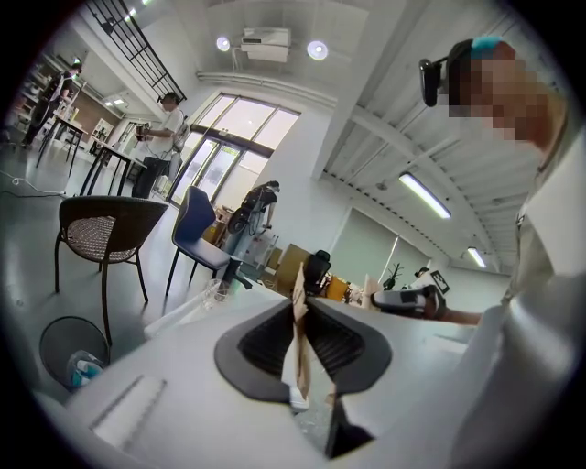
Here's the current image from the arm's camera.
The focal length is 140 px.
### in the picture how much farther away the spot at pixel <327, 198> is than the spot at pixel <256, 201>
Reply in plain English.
It's 4.0 feet farther away.

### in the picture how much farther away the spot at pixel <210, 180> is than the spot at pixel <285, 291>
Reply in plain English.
It's 2.5 feet farther away.

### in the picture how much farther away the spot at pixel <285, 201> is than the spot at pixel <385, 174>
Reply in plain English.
It's 3.4 feet farther away.

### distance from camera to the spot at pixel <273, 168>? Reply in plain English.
I'd estimate 10.3 feet.

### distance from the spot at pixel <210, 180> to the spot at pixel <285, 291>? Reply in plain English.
approx 11.4 feet

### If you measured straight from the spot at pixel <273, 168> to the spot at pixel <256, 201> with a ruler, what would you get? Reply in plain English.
About 5.2 feet apart.

